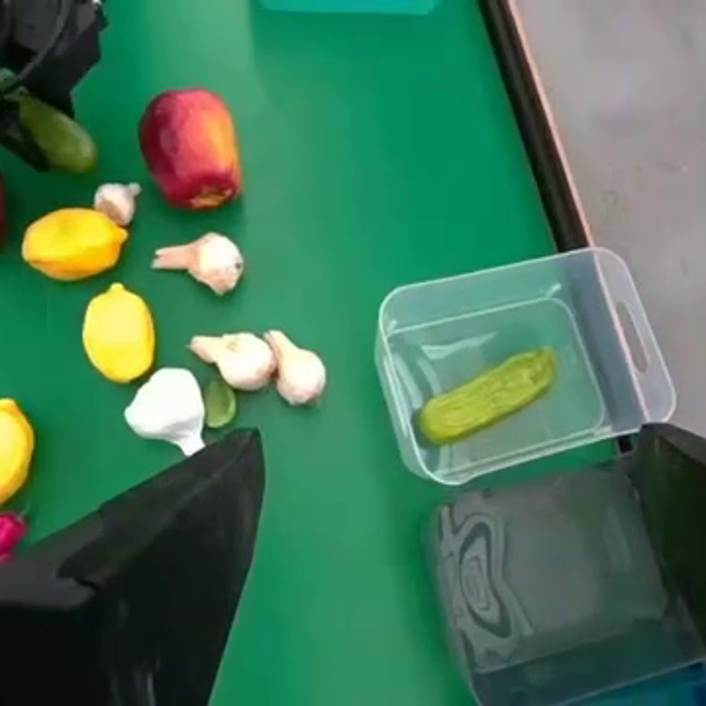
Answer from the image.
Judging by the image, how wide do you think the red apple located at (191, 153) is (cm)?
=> 7.2
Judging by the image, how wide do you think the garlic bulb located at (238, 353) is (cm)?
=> 3.9
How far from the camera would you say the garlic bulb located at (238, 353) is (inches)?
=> 18.5
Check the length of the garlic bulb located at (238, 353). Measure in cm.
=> 5.6
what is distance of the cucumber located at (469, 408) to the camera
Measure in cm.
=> 48.2
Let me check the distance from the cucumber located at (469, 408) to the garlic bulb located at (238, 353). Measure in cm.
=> 17.7
